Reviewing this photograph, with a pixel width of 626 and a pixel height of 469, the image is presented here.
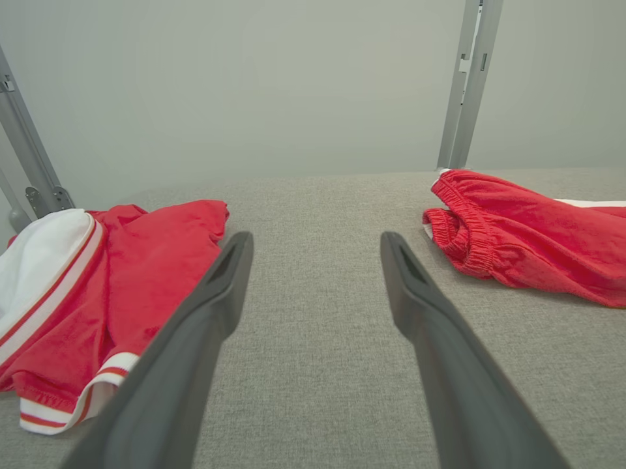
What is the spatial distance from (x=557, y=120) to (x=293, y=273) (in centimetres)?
83.1

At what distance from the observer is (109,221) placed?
30.9cm

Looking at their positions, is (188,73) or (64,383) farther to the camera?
(188,73)

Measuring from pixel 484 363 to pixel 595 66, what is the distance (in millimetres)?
957

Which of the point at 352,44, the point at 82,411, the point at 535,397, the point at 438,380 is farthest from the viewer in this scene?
the point at 352,44

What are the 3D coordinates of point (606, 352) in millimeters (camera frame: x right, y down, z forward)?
(201, 82, 216)

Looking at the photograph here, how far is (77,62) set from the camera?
63.9 cm

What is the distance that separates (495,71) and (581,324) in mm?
666

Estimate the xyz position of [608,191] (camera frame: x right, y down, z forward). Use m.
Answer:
(0.383, -0.056, 0.404)

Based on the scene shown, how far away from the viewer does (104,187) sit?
81.3 centimetres

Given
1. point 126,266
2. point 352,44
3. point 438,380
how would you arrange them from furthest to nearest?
1. point 352,44
2. point 126,266
3. point 438,380

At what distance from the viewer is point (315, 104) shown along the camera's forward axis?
720mm

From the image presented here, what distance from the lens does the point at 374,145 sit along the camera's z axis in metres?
0.782

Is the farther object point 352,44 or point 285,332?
point 352,44

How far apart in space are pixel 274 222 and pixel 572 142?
0.847m

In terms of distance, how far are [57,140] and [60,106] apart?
0.089 metres

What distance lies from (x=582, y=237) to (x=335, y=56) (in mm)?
587

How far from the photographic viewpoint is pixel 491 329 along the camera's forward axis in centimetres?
23.5

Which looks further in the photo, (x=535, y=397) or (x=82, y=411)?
(x=535, y=397)

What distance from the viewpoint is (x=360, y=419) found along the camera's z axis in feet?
0.631

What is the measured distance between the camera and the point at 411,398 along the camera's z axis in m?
0.200

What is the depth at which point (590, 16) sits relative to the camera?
2.074 ft

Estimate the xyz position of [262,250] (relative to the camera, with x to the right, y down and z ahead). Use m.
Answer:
(-0.050, 0.016, 0.318)
